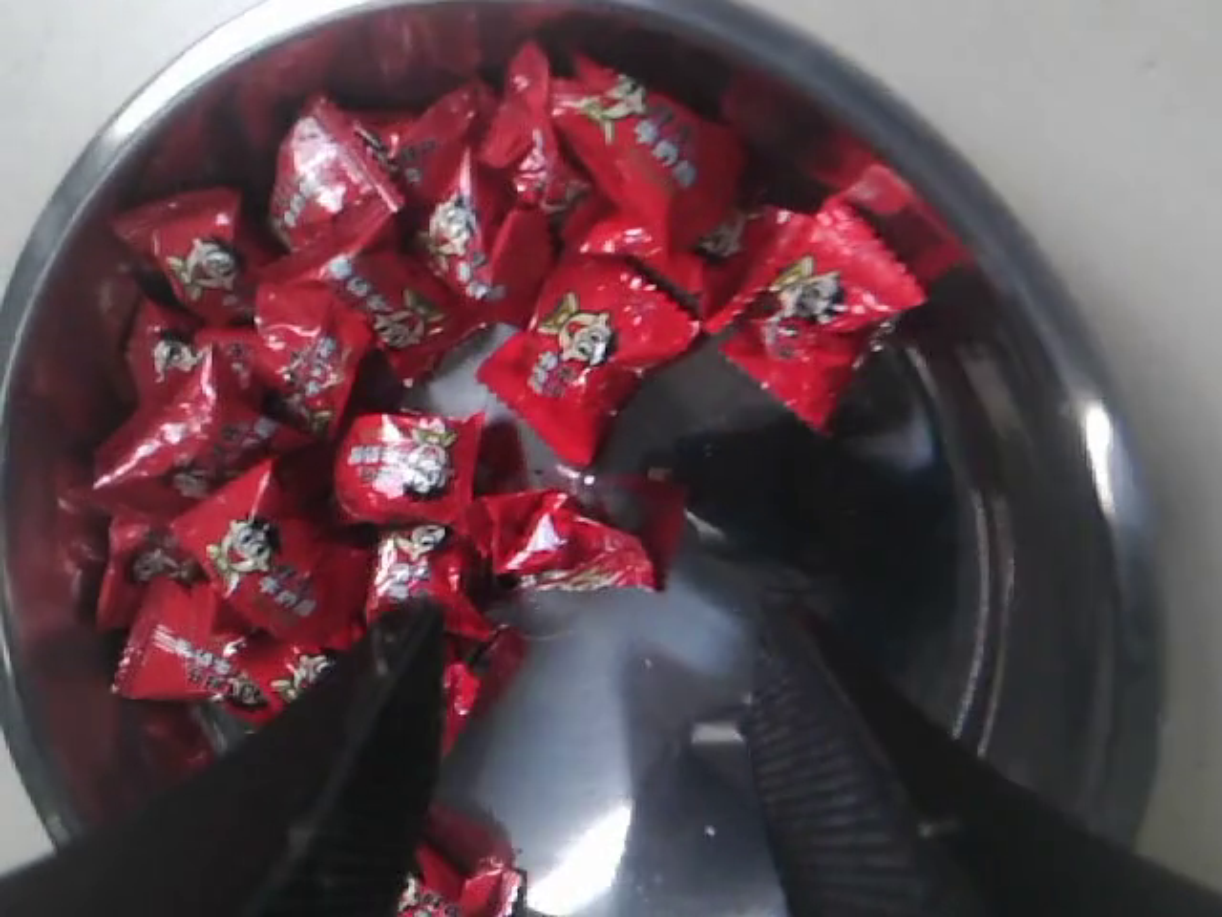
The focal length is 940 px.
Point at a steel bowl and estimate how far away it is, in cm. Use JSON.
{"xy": [990, 574], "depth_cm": 18.1}
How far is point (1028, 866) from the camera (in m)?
0.07
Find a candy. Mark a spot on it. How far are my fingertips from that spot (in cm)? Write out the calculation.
Where the fingertips would meet: pixel (604, 669), depth ≈ 12.0 cm
Candy: pixel (604, 325), depth ≈ 19.0 cm
Ahead = object depth - fingertip depth = 19.0 - 12.0 = 7.0 cm
Right of the fingertips ≈ 0.0 cm
Down from the fingertips ≈ -5.1 cm
Straight-line distance = √(ahead² + right² + down²) = √(7.0² + 0.0² + (-5.1)²) = 8.7 cm
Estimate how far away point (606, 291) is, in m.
0.19
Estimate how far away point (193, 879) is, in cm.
6.1
